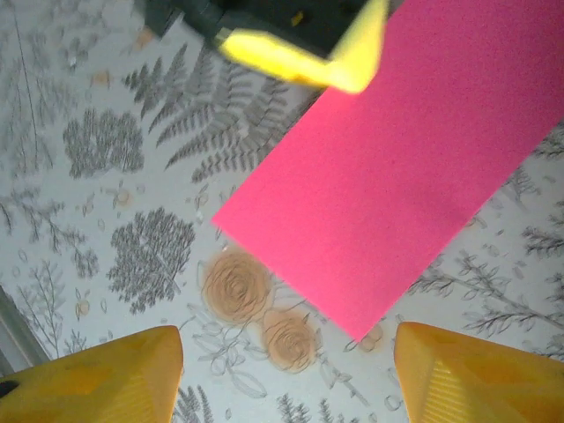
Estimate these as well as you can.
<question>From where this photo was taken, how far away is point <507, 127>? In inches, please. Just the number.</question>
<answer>6.4</answer>
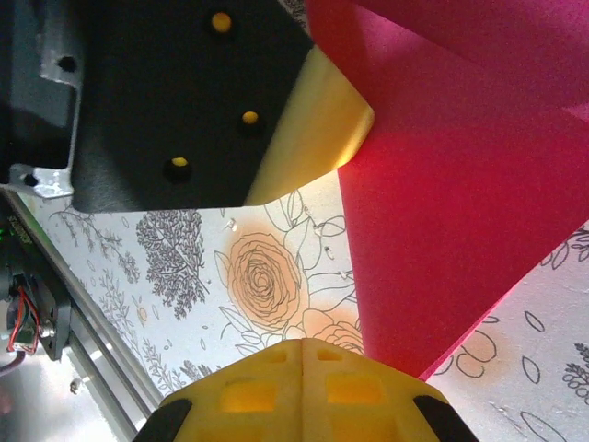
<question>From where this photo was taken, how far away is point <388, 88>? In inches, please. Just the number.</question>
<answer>3.7</answer>
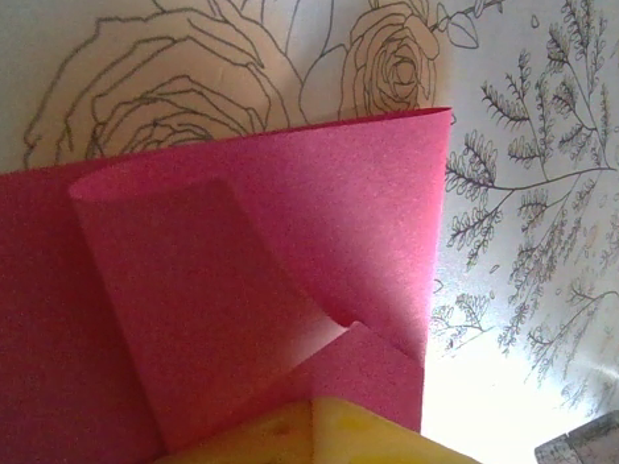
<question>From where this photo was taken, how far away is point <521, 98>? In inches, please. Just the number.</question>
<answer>4.8</answer>
